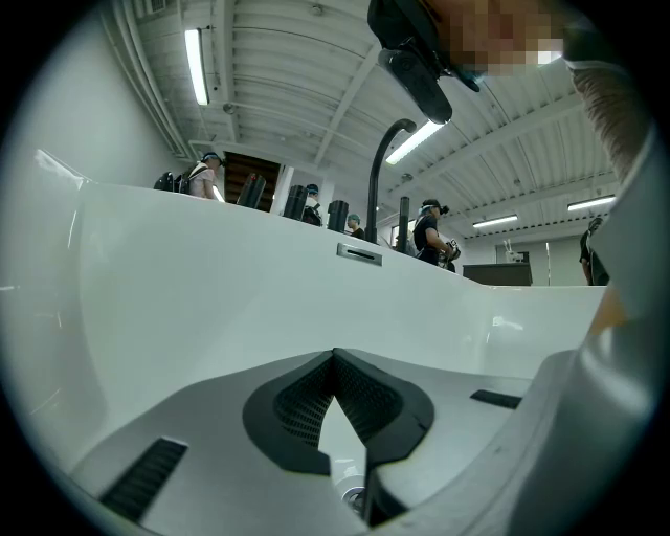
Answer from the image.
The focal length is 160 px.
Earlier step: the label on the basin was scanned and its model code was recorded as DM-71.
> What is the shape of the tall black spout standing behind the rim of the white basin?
It rises straight up and curves over into a hook at the top.
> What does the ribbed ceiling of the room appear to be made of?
Corrugated metal, painted white
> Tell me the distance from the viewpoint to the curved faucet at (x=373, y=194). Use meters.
~0.40 m
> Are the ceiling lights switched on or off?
The ceiling lights are switched on.
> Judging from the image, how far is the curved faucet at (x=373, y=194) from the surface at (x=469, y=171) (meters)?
~3.31 m
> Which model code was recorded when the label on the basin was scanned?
DM-71
